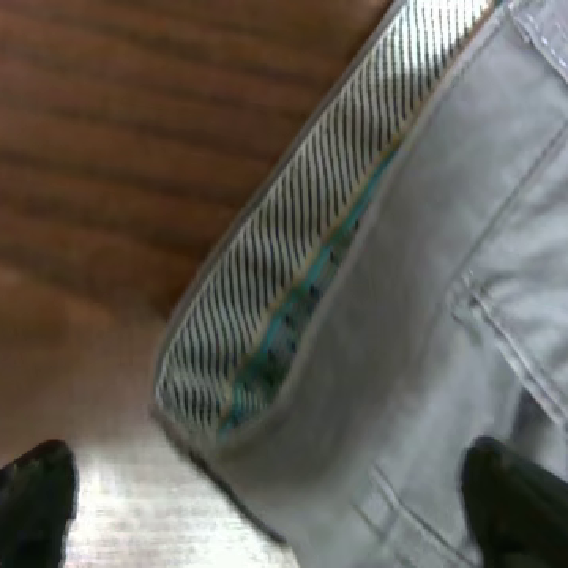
- Sideways, where's the fabric @ (541, 314) compared to the fingertips? Tell me briefly.
- Probably 7.8cm to the right.
- Estimate how much forward motion is left before the fingertips draw level with the fabric @ (541, 314). Tell me briefly.
- Around 5.6cm forward.
